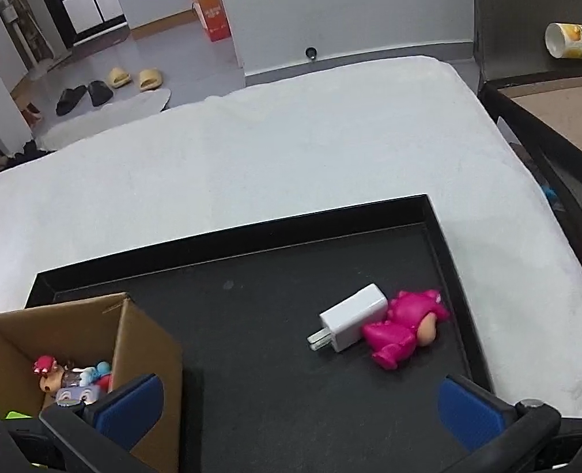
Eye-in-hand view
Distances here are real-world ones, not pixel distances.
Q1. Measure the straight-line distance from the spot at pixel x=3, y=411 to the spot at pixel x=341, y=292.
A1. ~299 millimeters.

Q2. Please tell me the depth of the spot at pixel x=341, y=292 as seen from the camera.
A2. ~349 millimeters.

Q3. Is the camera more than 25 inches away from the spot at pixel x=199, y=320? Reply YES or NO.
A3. NO.

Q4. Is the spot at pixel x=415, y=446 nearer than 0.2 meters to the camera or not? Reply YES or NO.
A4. NO.

